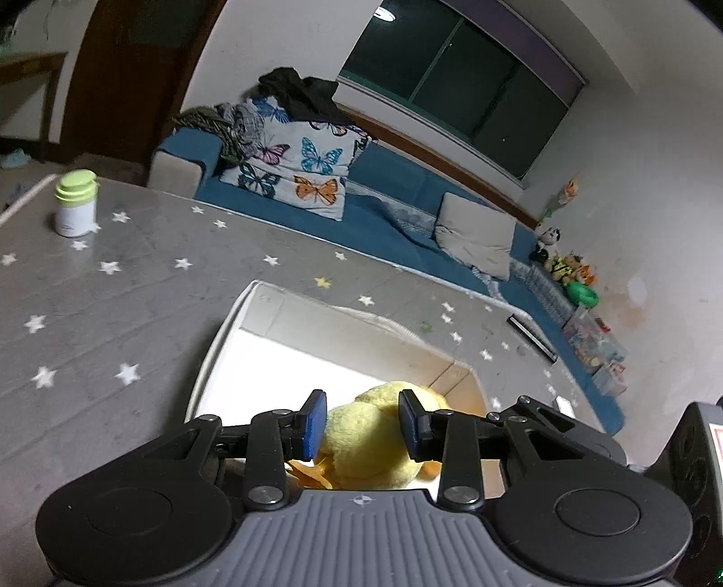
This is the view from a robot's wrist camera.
I want to know how far the grey star-patterned table seen at x=113, y=307 is from the camera. Give it in m.

Looks like 0.28 m.

Which has the larger distance to the camera, the fluffy yellow plush chick seen at x=368, y=444 or the white-lined box seen at x=217, y=347?

I'd go with the white-lined box.

What's the range from the camera to pixel x=444, y=36? Give it in m.

Approximately 1.86 m.

Tell me the distance from the viewpoint to pixel x=239, y=344. Give it in m.

It's 0.33 m away.

How much more distant from the viewpoint is pixel x=583, y=225 than pixel x=317, y=110? Give it in m.

My estimate is 0.79 m.

